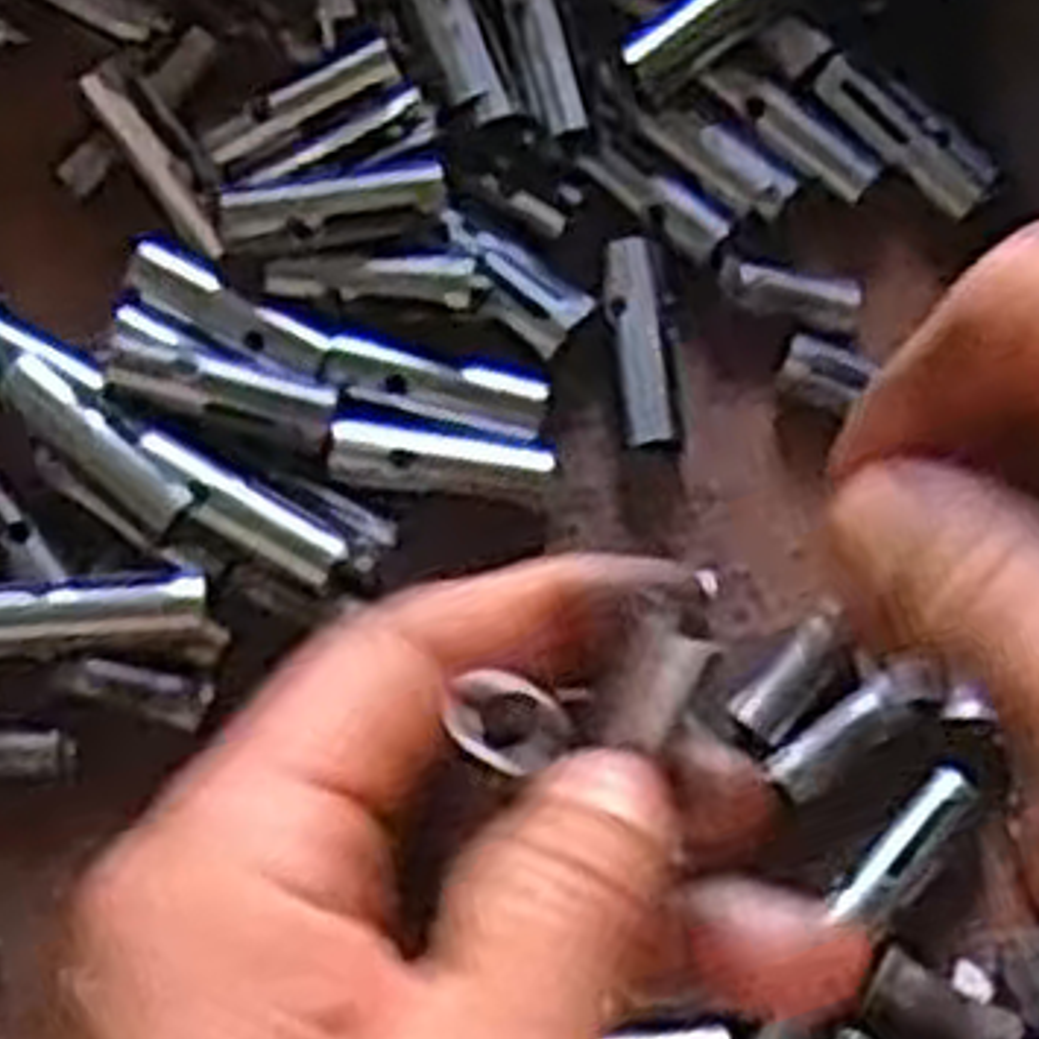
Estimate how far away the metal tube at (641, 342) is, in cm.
36.0
